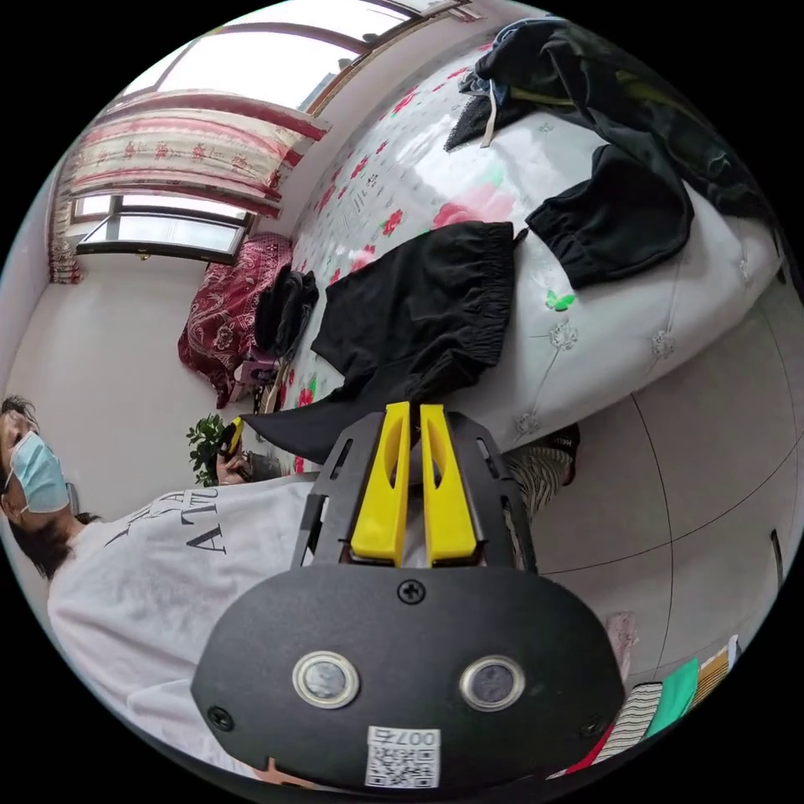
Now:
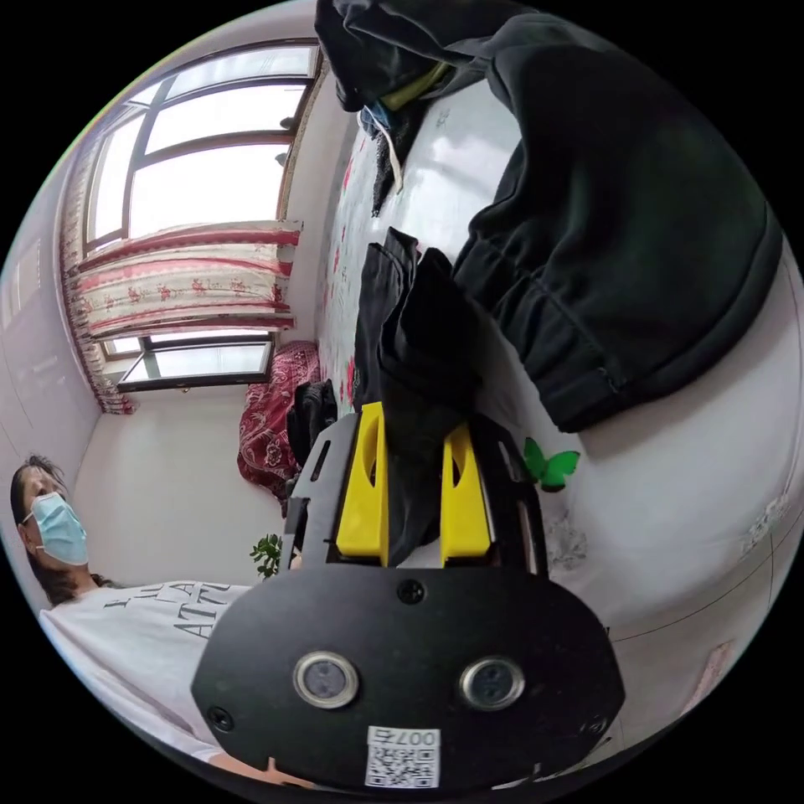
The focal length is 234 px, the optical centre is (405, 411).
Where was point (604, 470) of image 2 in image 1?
[594, 311]
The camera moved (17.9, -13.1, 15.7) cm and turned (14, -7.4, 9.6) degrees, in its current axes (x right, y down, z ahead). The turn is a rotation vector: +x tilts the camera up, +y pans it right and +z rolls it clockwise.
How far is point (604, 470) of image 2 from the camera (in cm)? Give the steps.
In image 1: (594, 311)
Lens distortion: too large to triangulate
Estimated depth ≈ 6.2 cm
